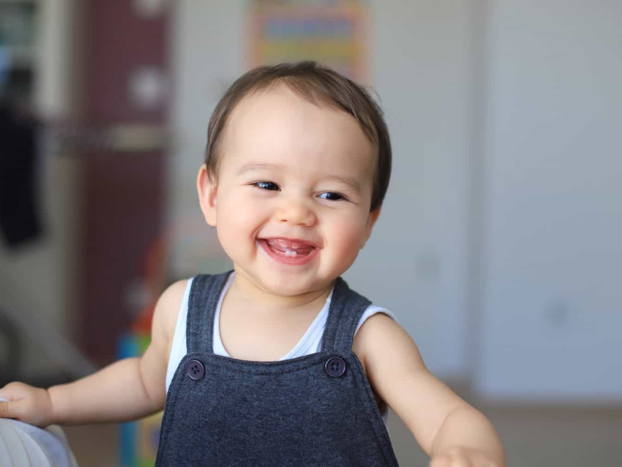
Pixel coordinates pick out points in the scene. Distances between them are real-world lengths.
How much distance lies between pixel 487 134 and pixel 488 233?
0.41m

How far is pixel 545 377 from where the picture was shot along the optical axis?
3.04 m

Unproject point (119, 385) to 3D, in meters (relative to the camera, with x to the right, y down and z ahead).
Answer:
(-0.21, 0.16, 0.80)

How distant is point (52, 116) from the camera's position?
9.83 ft

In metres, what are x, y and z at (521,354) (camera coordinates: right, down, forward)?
(0.87, 0.50, 3.06)

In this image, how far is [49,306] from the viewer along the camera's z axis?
325 centimetres

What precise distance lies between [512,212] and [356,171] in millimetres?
2461

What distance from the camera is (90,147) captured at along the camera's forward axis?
111 inches

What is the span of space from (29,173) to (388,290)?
169cm

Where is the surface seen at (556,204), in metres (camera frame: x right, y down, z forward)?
(1.00, -0.12, 3.03)

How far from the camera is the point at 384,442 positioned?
2.34ft

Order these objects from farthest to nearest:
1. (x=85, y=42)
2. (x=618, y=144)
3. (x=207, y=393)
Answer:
(x=85, y=42) → (x=618, y=144) → (x=207, y=393)

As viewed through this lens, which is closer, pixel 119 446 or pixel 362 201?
pixel 362 201

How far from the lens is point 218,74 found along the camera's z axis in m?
3.51

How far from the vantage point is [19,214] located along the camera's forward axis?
2.67 m

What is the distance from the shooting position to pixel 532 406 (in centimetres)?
296

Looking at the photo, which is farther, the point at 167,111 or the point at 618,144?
the point at 167,111

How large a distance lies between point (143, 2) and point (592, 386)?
264 centimetres

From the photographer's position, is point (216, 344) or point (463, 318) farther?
point (463, 318)

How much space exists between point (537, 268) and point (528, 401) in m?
0.54

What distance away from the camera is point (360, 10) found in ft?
11.3

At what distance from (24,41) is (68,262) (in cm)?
103

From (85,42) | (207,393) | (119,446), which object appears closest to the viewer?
(207,393)
